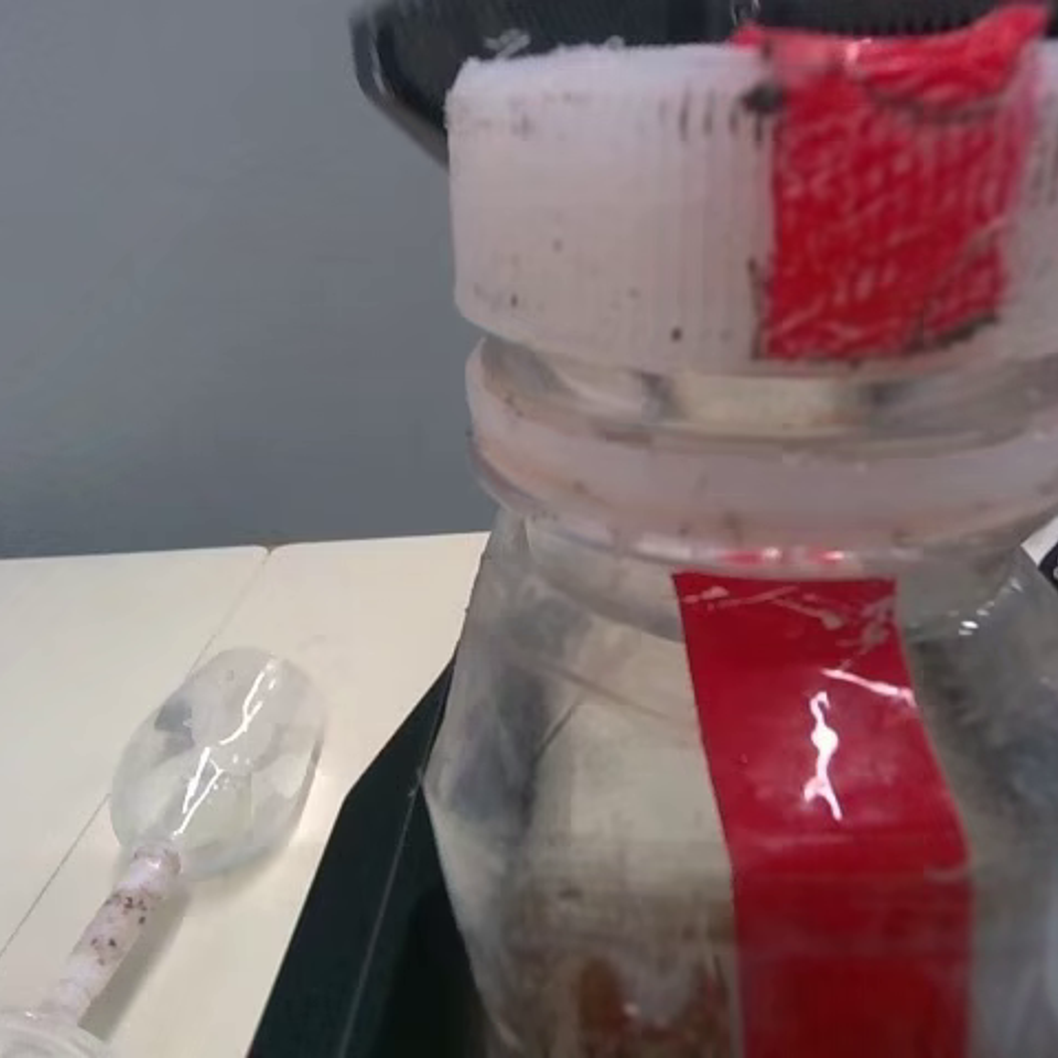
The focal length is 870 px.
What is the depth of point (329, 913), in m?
0.060
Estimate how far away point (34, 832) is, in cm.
38.2
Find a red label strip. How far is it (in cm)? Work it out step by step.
Pixel: (902, 133)
Edges: (772, 196), (1020, 175)
Apparent span = √((1020 − 772)² + (196 − 175)²) = 249 px
Real span ≈ 1.8 cm
Distance = focal length × real span ÷ apparent span = 870 × 1.8 ÷ 249 = 6.3 cm
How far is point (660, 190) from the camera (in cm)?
6.1
